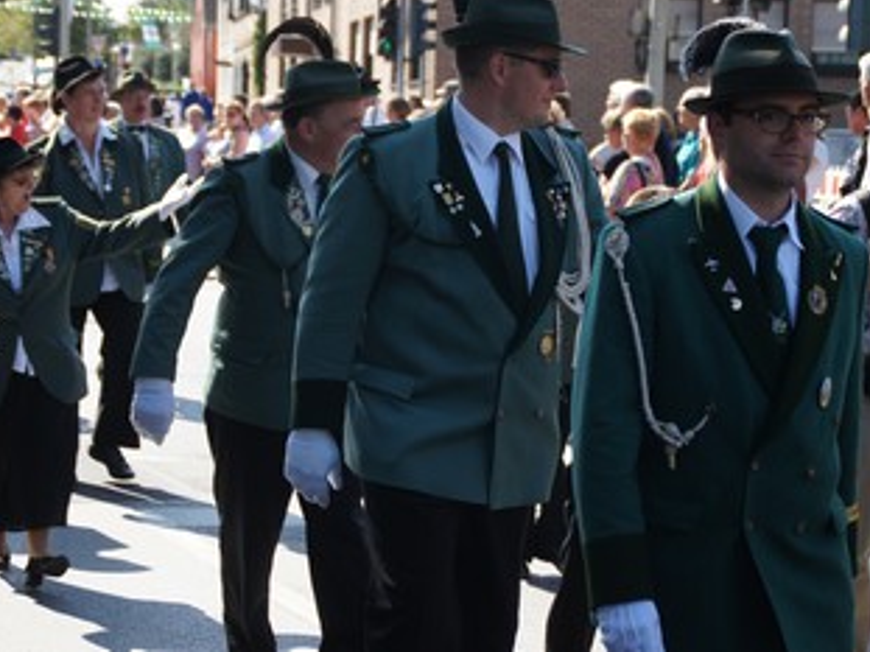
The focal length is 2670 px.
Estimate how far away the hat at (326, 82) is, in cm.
715.0
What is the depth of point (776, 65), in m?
4.532
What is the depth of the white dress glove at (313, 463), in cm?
568.0
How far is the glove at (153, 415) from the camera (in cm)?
710.0
